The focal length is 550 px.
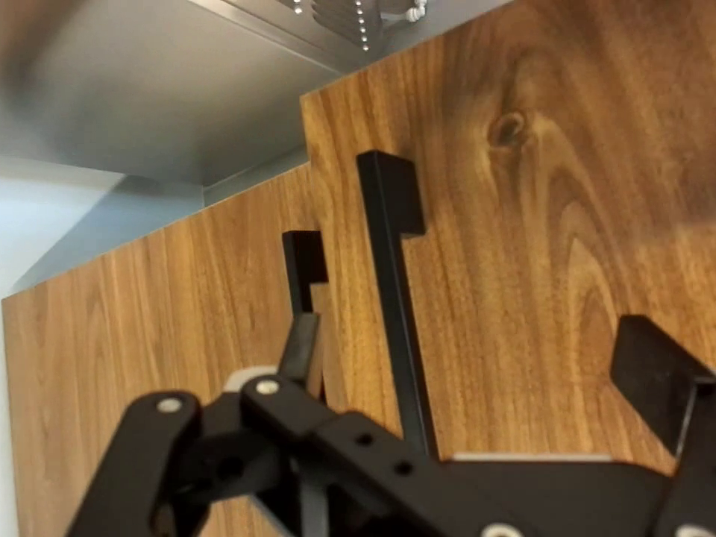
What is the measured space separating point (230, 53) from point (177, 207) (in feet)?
1.434

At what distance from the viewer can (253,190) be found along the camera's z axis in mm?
395

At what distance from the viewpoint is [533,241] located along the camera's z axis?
27.1 centimetres

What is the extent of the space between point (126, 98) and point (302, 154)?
0.937 ft

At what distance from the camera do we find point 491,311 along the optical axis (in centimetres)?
28.3

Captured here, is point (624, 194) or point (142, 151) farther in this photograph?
point (142, 151)

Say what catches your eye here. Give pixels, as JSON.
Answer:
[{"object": "handle", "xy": [396, 297]}]

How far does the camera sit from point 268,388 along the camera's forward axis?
114 millimetres

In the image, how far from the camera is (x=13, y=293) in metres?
0.694

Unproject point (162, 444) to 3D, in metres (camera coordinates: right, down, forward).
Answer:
(-0.034, 0.031, 0.096)

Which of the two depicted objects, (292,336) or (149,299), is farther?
(149,299)

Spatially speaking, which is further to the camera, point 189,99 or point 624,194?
point 189,99

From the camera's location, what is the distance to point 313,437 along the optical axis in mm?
92

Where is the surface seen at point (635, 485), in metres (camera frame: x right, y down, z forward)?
(0.045, 0.035, 0.089)

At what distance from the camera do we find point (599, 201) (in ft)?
0.834

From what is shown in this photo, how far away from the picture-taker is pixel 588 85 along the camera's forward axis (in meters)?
0.258

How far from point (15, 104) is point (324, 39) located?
312 millimetres

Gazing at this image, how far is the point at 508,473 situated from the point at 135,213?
846 mm
